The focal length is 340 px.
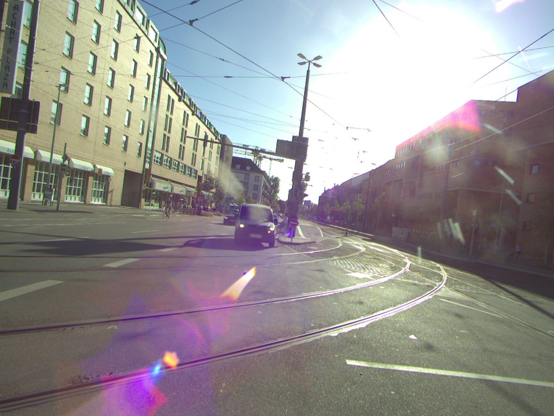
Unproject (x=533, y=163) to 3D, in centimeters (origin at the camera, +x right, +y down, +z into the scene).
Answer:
(3057, -516, 3893)

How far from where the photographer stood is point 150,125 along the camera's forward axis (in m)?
46.9

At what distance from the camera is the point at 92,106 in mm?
33254

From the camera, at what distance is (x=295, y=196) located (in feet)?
78.6

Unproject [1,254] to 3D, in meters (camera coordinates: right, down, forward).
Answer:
(-5.58, 0.92, 7.30)

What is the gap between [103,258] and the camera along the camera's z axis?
798 centimetres

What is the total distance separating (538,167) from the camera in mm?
38048

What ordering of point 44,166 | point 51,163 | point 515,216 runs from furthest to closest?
point 515,216 > point 44,166 > point 51,163

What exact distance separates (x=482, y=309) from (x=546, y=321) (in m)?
1.17

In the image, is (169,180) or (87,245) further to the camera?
(169,180)

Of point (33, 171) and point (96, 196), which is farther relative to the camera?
point (96, 196)

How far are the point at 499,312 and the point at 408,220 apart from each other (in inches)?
2598

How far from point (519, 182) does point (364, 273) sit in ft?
161

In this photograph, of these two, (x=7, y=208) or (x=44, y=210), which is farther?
(x=44, y=210)

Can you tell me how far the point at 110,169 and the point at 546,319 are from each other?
128 ft

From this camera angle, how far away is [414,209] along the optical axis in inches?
2295

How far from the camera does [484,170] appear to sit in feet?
159

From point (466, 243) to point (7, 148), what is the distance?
161 ft

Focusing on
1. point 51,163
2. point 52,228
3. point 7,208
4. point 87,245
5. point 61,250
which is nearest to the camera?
point 61,250

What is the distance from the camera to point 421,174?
217 feet

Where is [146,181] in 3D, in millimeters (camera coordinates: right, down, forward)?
(-17896, -3484, 48625)

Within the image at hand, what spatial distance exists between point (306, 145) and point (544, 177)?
31567mm

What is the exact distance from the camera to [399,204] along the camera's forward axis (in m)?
68.6
